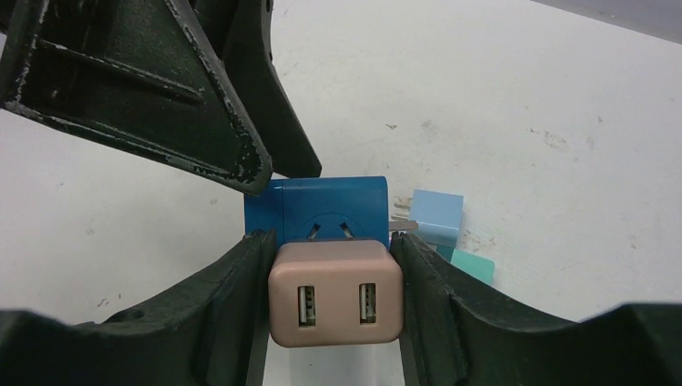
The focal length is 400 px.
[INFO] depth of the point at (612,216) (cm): 34
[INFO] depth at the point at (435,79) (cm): 46
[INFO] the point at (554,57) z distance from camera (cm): 46
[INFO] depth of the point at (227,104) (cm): 13
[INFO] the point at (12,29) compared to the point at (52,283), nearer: point at (12,29)
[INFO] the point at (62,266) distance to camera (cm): 38
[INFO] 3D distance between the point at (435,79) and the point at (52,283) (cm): 44
